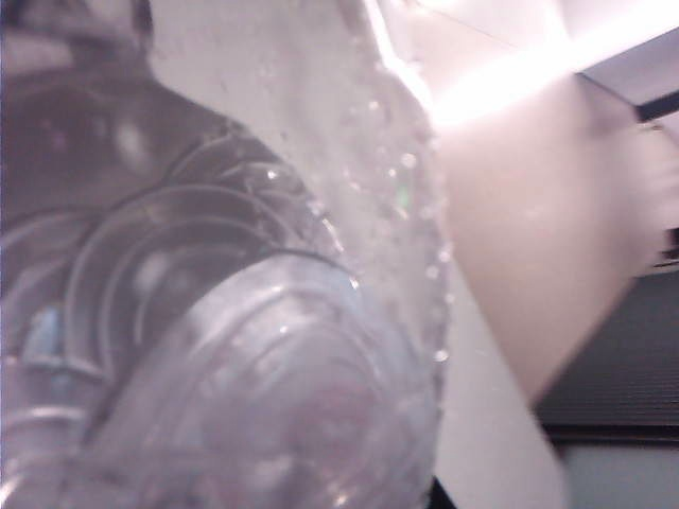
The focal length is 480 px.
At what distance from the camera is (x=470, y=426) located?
371mm

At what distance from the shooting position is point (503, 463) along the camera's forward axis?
1.304ft

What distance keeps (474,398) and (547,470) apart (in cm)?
14.9

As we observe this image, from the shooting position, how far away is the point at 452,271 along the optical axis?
1.325 feet

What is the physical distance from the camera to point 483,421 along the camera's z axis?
0.39m

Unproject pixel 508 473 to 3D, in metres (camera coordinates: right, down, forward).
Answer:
(0.135, 0.182, 0.401)

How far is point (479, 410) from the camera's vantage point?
38.5 cm

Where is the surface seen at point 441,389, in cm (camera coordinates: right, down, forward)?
(7.0, 10.0, 35.2)

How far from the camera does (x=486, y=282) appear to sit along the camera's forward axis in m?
2.12

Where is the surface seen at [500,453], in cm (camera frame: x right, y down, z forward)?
(12.7, 16.4, 39.8)

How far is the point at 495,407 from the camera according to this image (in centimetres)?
40.6

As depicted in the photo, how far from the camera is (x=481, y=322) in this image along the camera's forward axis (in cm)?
41.9

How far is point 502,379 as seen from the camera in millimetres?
427
